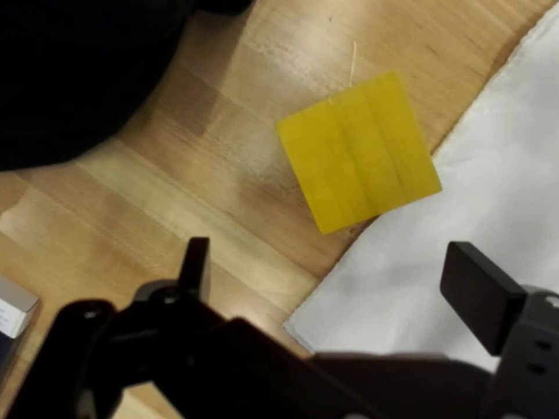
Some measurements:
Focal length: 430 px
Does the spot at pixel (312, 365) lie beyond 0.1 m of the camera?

no

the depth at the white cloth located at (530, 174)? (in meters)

0.210 m

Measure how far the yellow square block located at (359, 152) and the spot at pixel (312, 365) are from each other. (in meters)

0.101 m

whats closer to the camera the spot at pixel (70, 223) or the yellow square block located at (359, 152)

the yellow square block located at (359, 152)

